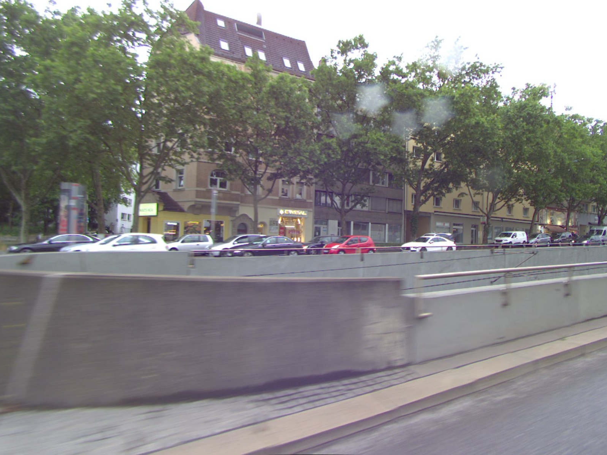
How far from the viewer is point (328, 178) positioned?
3632 centimetres

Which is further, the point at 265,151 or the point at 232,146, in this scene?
the point at 232,146

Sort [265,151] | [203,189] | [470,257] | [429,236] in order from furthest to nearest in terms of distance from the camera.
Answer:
[203,189]
[265,151]
[429,236]
[470,257]

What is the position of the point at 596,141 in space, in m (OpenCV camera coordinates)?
(40.09, -11.35, 49.85)

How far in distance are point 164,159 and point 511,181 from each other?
42.5 metres

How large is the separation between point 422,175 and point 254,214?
68.4ft

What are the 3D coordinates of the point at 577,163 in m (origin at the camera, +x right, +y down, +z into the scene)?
(36.60, -8.22, 48.84)

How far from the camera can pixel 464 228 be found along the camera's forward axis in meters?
51.3

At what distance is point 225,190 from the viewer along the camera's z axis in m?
35.0

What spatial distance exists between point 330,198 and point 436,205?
61.9 feet

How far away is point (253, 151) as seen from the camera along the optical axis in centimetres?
3114

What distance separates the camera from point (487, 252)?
1577 cm

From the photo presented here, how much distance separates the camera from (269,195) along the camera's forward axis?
3803 cm

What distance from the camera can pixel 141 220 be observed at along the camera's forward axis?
3424 centimetres

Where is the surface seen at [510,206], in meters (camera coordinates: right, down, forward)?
(31.64, -3.02, 56.28)

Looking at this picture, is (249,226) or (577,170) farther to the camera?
(577,170)

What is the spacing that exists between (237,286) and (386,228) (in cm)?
3534

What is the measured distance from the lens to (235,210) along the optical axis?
36.4 metres

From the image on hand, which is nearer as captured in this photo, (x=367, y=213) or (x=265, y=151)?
(x=265, y=151)

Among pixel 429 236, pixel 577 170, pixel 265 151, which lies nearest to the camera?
pixel 429 236

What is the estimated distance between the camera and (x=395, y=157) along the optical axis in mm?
33143

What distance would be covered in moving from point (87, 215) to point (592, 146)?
72.7 meters

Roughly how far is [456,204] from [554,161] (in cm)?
1290
